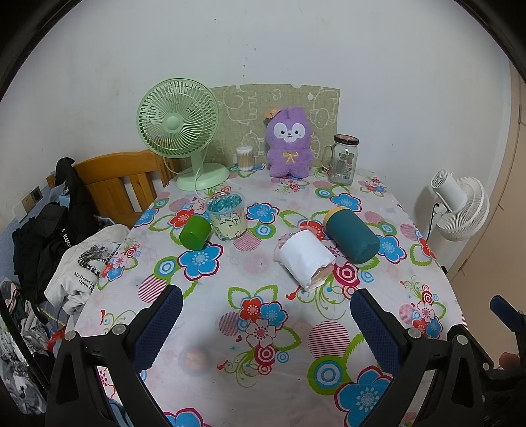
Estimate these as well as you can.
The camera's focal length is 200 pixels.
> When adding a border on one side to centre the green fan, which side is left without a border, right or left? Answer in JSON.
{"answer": "right"}
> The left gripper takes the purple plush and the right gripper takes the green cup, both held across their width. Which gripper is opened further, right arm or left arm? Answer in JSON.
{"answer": "left arm"}
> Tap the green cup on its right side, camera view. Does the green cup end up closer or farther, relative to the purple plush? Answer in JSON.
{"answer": "farther"}
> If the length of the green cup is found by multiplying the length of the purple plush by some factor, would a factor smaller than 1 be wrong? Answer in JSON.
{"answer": "no"}
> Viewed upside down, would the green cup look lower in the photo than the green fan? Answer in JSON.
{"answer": "no"}
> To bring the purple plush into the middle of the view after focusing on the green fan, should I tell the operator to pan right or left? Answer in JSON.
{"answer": "right"}
